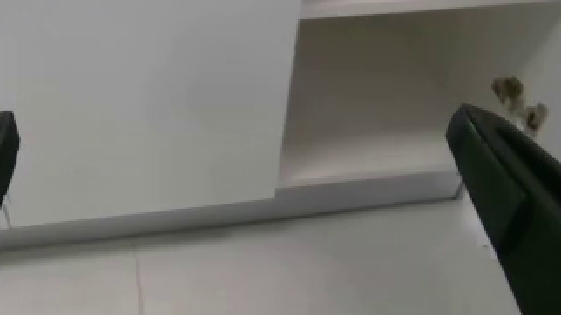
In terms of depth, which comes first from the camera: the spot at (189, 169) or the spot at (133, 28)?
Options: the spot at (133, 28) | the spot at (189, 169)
the spot at (133, 28)
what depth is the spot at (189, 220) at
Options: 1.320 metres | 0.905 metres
0.905 metres
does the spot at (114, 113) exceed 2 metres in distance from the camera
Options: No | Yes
No
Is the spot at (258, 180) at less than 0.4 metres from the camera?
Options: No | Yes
No
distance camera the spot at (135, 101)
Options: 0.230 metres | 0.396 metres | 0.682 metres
0.682 metres
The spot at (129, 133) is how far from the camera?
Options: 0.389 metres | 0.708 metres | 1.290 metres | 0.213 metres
0.708 metres
